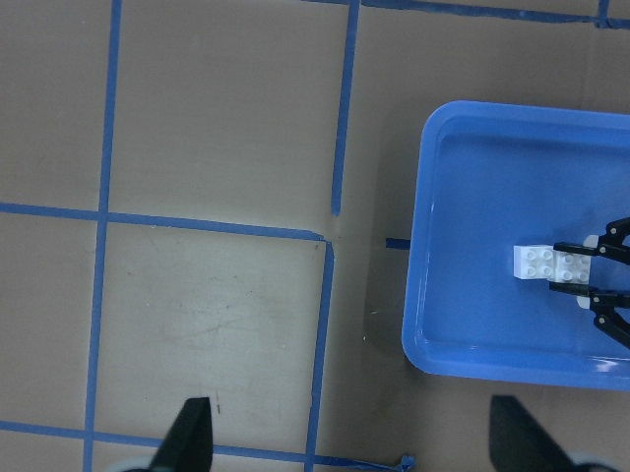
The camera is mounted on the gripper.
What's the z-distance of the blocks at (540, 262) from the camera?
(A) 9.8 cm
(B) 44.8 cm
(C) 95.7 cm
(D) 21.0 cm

B

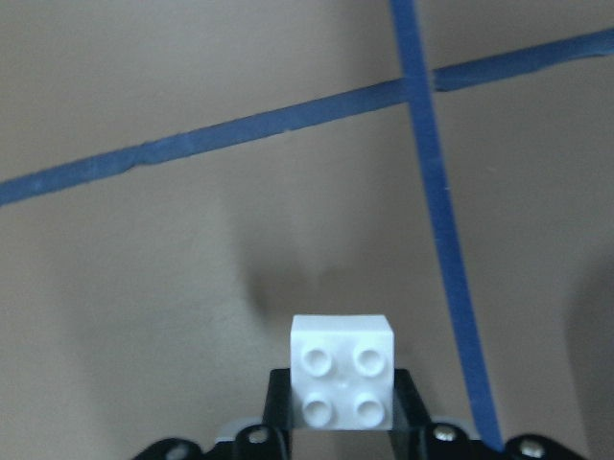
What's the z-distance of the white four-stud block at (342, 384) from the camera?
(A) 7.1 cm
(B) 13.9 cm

B

